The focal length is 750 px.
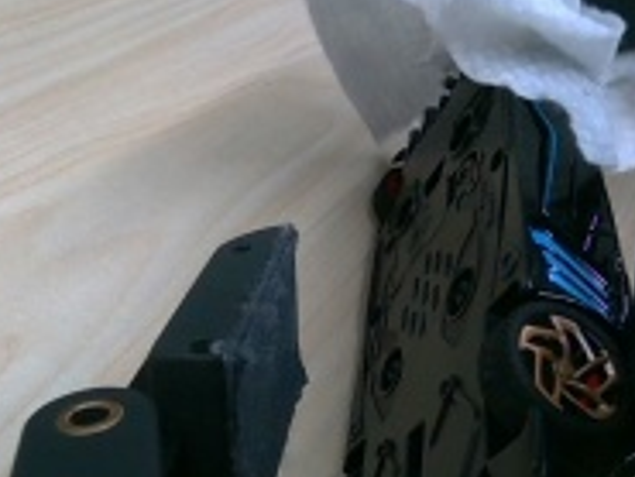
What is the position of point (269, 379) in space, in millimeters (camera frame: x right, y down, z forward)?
(-5, 16, 87)

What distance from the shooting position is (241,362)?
0.075 meters

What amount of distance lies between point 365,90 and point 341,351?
0.066 meters

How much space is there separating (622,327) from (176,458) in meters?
0.055

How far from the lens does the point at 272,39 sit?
0.834 feet

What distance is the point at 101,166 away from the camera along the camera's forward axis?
0.194 metres

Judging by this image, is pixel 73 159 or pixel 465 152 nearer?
pixel 465 152

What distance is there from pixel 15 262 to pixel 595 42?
130 mm

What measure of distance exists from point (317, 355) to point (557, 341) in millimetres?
93

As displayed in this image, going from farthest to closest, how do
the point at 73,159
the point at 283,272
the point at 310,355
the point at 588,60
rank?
the point at 73,159 → the point at 310,355 → the point at 588,60 → the point at 283,272

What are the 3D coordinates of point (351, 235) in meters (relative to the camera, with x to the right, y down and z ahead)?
(0.010, -0.001, 0.201)

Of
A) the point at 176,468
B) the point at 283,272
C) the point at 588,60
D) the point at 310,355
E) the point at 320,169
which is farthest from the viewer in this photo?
the point at 320,169

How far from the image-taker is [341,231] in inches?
7.90

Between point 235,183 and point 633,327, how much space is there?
0.432ft

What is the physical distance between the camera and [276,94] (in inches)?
9.22

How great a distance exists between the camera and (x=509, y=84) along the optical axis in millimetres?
142

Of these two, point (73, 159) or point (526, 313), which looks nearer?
point (526, 313)

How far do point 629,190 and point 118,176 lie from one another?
0.555 ft

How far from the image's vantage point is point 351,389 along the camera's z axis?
168mm

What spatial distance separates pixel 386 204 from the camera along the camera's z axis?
19.7cm

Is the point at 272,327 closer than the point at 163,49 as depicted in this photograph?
Yes

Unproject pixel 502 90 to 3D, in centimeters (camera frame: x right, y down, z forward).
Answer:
(3.7, -2.9, 14.5)

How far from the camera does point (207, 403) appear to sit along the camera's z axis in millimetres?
73
